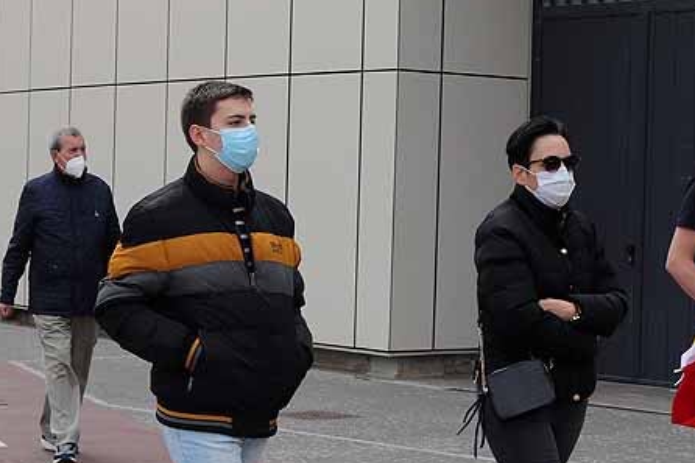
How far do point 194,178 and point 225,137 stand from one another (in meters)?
0.15

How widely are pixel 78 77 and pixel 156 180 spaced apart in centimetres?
204

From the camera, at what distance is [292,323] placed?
507 centimetres

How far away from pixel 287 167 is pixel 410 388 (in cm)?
248

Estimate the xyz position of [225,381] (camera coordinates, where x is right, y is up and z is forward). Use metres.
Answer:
(-0.34, -0.42, 4.87)

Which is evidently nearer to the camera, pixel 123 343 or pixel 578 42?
pixel 123 343

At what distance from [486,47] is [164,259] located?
34.0ft

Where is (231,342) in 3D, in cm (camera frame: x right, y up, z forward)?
(-33, -31, 491)

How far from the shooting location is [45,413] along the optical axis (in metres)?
10.2

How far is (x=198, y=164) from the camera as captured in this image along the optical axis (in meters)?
5.01

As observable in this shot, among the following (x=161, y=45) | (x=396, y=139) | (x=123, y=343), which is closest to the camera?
(x=123, y=343)

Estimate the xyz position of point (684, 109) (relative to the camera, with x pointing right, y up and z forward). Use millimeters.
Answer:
(2646, 956, 13999)

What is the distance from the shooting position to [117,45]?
18.0 meters

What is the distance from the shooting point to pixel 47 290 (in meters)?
9.81

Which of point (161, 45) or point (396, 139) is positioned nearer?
point (396, 139)

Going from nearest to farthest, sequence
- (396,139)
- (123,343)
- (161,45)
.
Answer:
(123,343), (396,139), (161,45)

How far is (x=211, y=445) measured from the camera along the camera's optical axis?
4.90 meters

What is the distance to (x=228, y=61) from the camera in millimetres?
16134

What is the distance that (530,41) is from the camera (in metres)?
15.3

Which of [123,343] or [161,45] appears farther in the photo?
[161,45]

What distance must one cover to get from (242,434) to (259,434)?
0.20ft

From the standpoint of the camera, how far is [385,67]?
571 inches

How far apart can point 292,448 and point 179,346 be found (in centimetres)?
575
